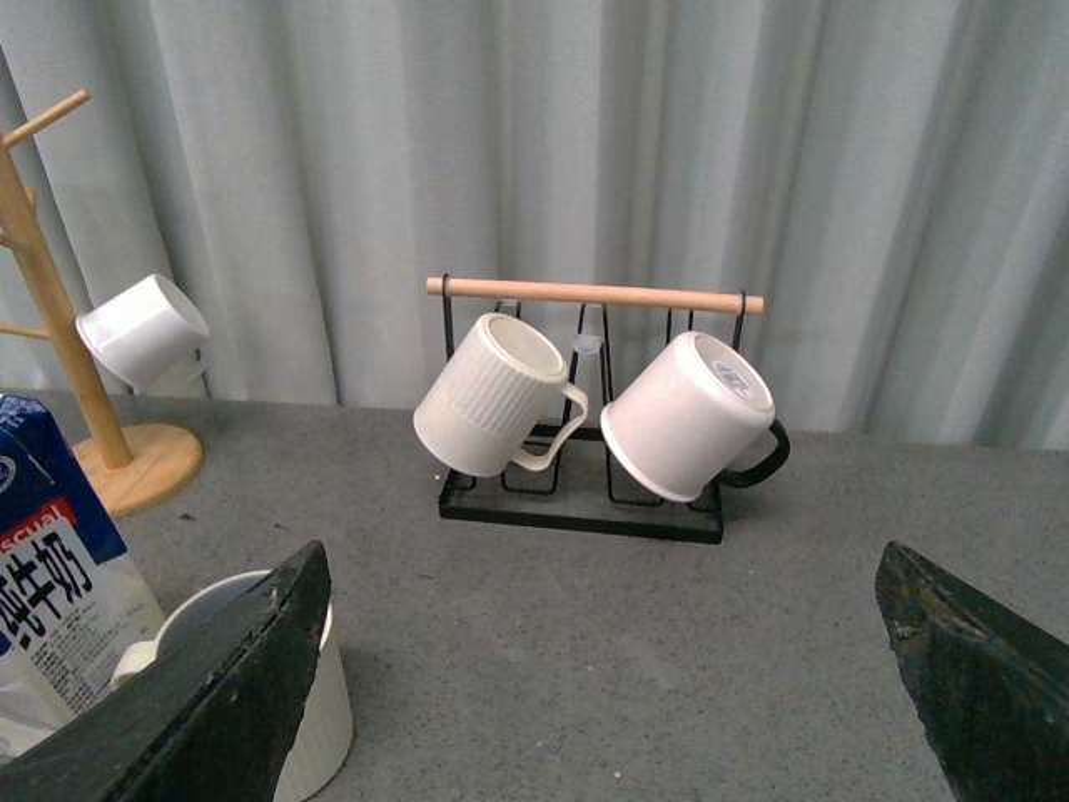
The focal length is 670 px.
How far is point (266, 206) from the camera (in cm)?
57.5
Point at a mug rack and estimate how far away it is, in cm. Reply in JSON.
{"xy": [585, 493], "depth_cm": 56.2}
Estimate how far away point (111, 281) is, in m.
0.617
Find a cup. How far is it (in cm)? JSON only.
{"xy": [506, 371], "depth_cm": 44.3}
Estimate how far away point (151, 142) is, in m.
0.584
